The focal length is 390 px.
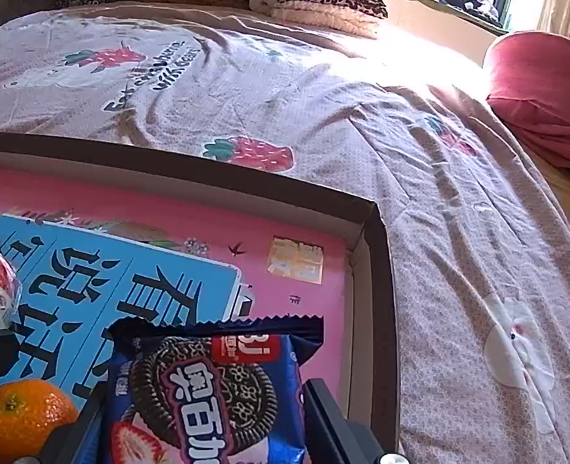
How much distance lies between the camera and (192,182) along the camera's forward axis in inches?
9.65

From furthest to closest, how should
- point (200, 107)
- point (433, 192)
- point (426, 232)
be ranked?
point (200, 107)
point (433, 192)
point (426, 232)

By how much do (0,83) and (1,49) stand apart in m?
0.20

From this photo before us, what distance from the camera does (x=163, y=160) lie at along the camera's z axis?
241 millimetres

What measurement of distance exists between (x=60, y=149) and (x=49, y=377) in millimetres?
173

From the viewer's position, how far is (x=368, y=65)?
1.979 feet

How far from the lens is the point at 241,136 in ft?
1.12

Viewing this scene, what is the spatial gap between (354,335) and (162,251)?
0.11 meters

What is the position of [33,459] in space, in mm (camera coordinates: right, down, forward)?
(-53, 49, 61)

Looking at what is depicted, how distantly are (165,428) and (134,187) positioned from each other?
7.60 inches

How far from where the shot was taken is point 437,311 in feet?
0.74

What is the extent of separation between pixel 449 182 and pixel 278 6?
2.740ft

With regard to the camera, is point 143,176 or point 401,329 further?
point 143,176

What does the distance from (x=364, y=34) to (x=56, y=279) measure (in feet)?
3.53

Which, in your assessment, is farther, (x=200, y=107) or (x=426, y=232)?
(x=200, y=107)

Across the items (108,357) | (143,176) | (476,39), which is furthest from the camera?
(476,39)

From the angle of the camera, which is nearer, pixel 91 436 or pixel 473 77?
pixel 91 436

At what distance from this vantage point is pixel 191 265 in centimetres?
20.6

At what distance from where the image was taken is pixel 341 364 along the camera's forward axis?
0.17 meters

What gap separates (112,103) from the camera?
0.35 meters

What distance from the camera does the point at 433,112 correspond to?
470mm

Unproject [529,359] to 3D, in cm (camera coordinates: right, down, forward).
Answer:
(16.4, 7.3, 20.8)

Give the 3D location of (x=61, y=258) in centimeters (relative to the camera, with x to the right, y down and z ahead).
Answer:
(-12.2, 1.2, 18.9)
